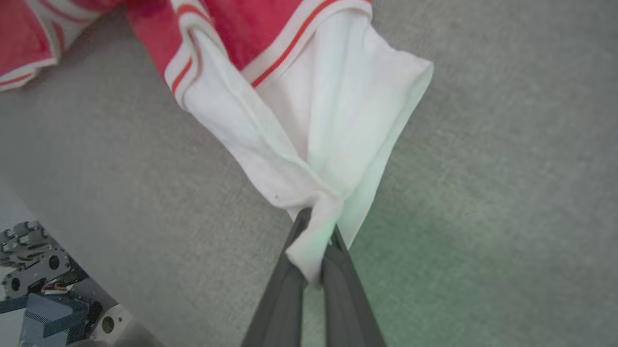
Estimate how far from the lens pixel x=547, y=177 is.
Estimated at 12.1 centimeters.
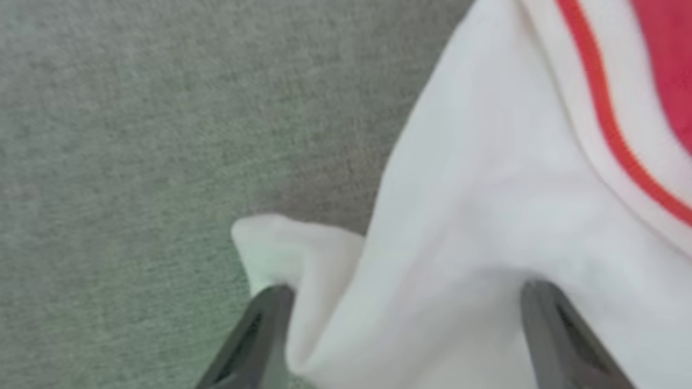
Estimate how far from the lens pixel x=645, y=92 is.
Estimated at 10.8 centimeters.
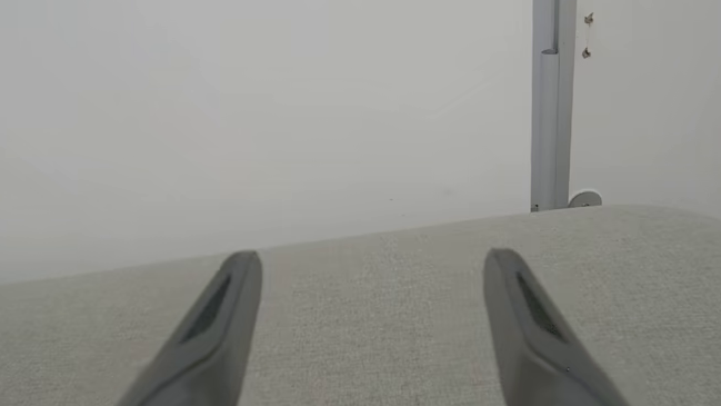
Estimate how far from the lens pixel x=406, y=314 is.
Estimated at 37.5 centimeters.
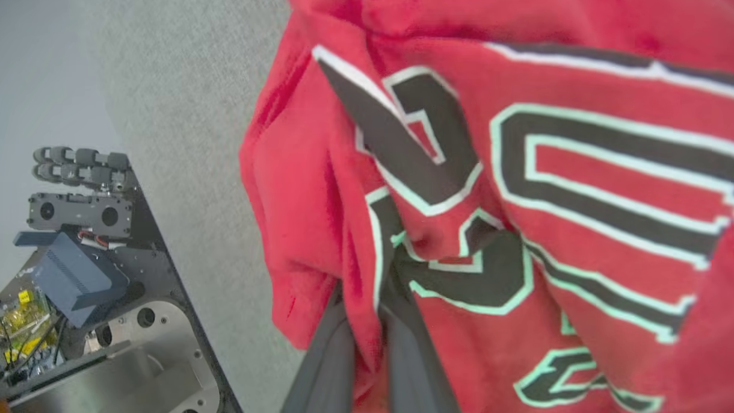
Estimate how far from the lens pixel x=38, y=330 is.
Estimated at 33.8 centimeters.
